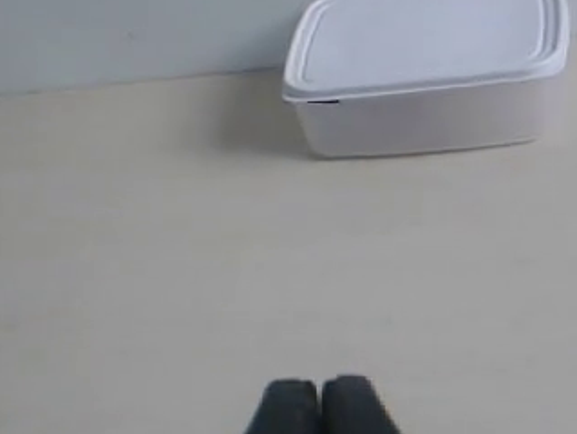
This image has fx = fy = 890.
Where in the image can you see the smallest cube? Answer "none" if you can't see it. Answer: none
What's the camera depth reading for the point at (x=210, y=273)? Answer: Around 56.7 cm.
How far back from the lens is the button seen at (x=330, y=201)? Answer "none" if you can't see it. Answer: none
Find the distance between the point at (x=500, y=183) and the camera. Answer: Depth: 56.5 cm.
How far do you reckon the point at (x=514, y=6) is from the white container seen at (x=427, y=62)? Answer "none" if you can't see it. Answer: Just about 7.9 cm.
